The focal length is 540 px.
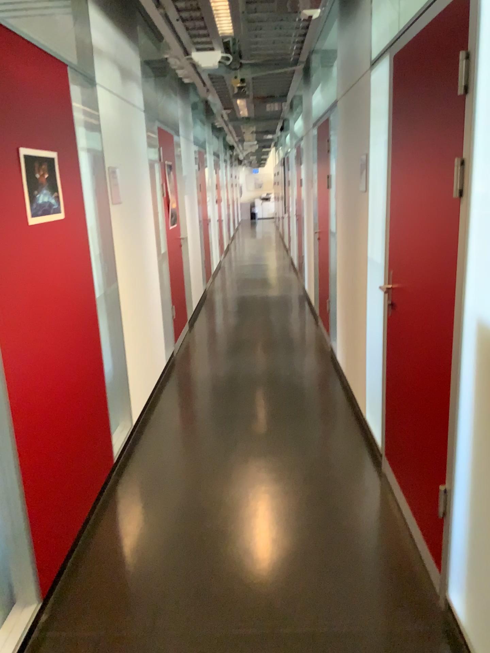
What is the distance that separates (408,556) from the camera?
2277 mm

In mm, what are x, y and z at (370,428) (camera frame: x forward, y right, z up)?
(3311, 772, -669)

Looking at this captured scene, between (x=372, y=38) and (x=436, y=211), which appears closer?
(x=436, y=211)

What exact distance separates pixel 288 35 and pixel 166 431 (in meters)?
2.55

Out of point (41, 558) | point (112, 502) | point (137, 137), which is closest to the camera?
point (41, 558)

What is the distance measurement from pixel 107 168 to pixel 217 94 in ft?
4.15

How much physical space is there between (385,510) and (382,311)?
981mm

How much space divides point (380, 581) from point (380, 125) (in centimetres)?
215

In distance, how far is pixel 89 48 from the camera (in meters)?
3.00

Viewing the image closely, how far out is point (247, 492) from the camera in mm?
2820

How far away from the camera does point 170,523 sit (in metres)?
2.60

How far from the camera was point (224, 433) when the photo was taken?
3.51 metres

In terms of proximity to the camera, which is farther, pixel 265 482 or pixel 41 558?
pixel 265 482

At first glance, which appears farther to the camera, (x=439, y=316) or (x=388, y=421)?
(x=388, y=421)

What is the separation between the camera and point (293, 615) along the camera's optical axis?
2.01 metres

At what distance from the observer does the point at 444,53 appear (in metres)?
1.78

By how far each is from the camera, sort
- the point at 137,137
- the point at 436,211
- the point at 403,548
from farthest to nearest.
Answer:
1. the point at 137,137
2. the point at 403,548
3. the point at 436,211

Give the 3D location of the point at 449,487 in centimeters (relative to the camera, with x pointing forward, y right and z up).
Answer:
(187, 71, -58)

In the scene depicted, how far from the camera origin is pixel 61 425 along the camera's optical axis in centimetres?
231

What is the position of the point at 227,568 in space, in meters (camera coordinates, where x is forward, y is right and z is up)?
(2.26, -0.07, -1.05)

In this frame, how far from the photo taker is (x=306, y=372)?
4.59 m

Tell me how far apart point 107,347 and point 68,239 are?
81 cm

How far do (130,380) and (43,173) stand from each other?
5.57ft
